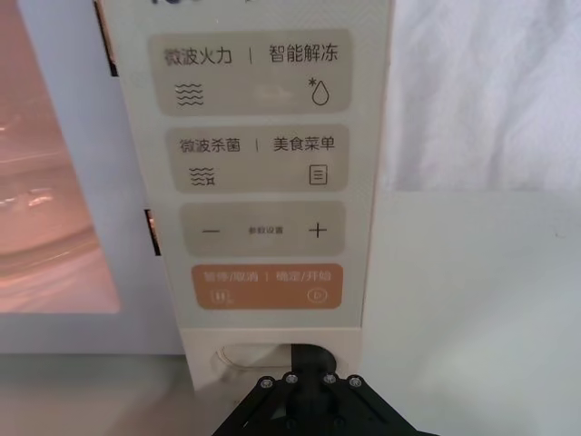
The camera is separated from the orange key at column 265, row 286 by 0.142 m.
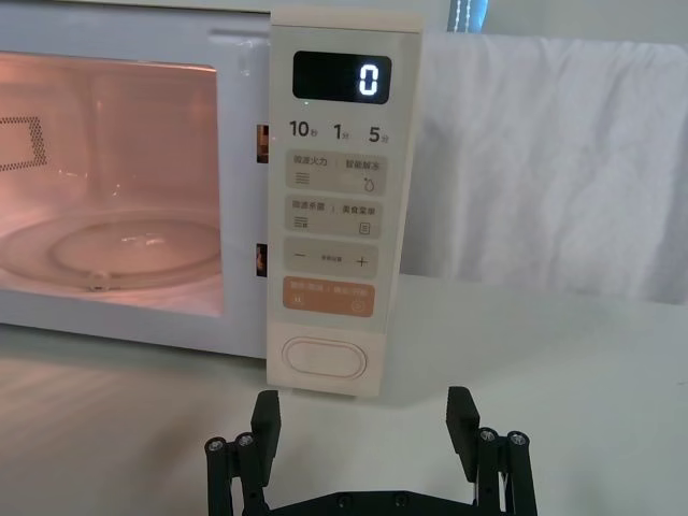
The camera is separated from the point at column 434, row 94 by 0.553 m.
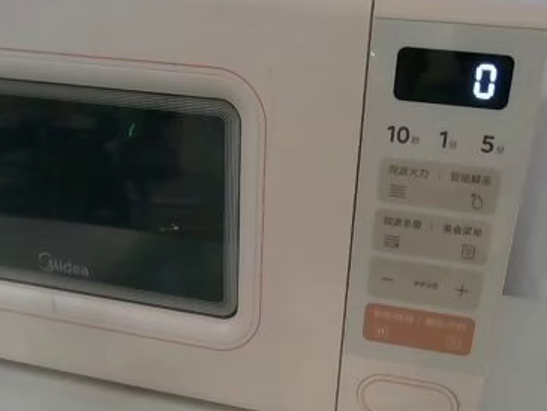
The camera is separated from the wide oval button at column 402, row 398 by 0.321 m.
